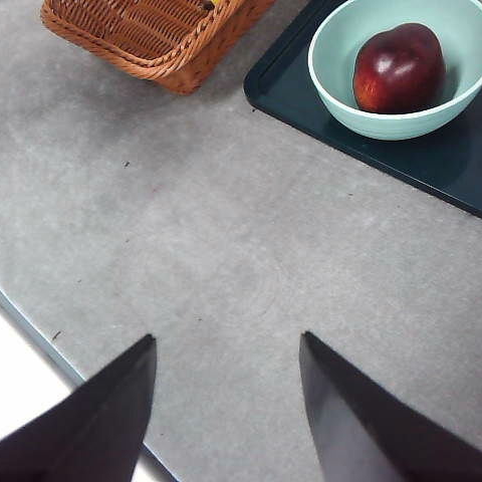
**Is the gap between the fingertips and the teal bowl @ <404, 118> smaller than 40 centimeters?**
yep

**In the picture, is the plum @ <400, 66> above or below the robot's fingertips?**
above

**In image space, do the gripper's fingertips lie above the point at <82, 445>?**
yep

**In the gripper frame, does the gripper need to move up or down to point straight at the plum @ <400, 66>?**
up

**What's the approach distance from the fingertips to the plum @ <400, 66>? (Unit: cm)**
22 centimeters

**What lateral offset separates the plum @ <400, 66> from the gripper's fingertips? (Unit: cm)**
11 centimeters to the right

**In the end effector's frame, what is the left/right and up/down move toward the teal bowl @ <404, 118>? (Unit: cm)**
11 centimeters to the right; 4 centimeters up

